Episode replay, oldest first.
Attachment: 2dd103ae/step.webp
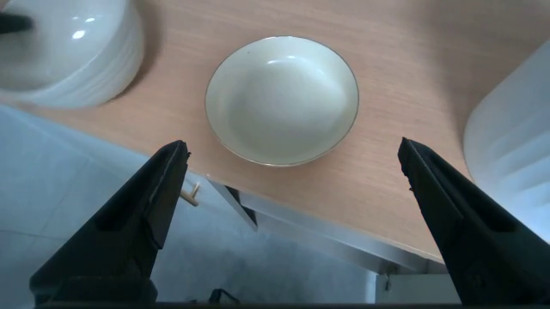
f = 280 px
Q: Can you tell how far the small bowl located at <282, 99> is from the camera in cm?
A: 29.8
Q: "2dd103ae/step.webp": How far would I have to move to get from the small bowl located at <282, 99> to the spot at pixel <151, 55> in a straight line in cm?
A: 17.9
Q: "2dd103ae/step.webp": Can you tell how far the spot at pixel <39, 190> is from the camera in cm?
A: 62.9
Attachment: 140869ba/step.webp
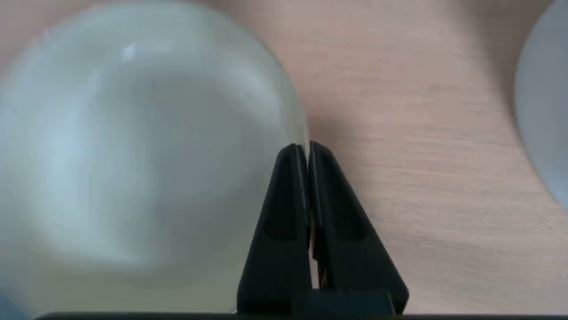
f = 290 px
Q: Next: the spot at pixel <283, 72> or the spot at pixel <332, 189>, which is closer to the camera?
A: spot at pixel <332, 189>
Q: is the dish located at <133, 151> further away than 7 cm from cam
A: Yes
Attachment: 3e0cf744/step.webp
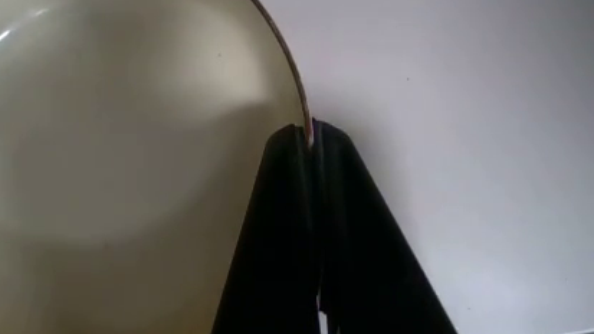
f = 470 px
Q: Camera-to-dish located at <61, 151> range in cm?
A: 16.9
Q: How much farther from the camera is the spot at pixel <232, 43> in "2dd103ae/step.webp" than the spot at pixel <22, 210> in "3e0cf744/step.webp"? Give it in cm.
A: 17.0
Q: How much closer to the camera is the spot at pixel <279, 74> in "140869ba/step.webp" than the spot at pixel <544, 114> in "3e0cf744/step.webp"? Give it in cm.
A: 2.3
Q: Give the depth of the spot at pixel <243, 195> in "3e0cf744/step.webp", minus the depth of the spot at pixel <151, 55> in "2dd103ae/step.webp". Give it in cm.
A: -18.3
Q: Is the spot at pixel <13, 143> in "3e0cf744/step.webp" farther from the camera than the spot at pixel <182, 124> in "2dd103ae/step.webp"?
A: No
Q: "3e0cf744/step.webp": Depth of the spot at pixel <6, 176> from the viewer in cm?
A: 16.7
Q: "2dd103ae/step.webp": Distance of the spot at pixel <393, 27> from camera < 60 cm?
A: Yes
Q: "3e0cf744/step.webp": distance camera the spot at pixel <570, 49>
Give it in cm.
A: 17.2
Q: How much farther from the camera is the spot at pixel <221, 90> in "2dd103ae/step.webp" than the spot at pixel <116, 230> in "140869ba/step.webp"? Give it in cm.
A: 12.4
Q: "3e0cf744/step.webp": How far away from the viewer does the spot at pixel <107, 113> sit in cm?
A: 16.7
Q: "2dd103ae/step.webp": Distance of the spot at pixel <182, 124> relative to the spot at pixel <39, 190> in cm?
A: 54.5
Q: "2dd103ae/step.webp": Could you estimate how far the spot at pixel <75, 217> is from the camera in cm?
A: 73.9
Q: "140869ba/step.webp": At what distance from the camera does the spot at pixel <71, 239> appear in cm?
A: 15.7
